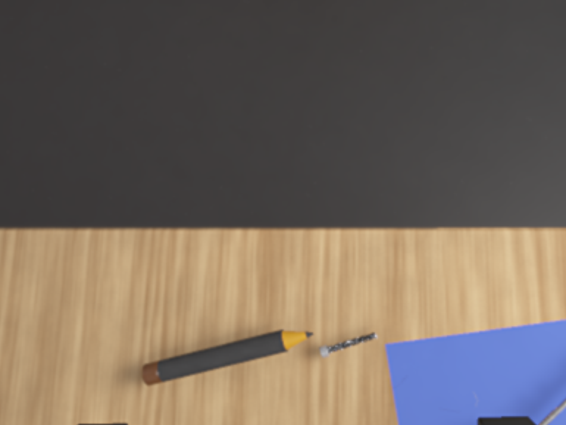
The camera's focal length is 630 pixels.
Query: Is the point at <272, 127> set back farther from the camera than the bolt at <346, 344>?
Result: Yes.
Query: distance from camera to the marker at <221, 356>? Give it in inches. Tell me briefly.
Result: Roughly 16.4 inches from the viewpoint.
Query: distance camera the point at <297, 216>
Give it in inches. Tell me briefly.
Result: Roughly 53.4 inches from the viewpoint.
Query: how far away is the point at <537, 346> from the camera in this shot
Give it in inches. Answer in a sentence.
Result: I'd estimate 15.4 inches.
Query: Can you tell how far the point at <437, 100> is from the camera? Give it in inches. Tell me briefly.
Result: Close to 52.5 inches.
